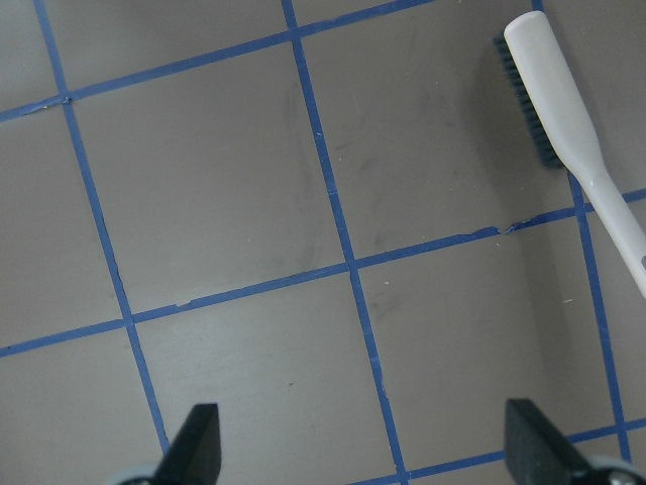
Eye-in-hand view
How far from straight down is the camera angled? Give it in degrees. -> approximately 7 degrees
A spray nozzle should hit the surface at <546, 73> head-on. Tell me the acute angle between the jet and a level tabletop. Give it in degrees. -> approximately 84 degrees
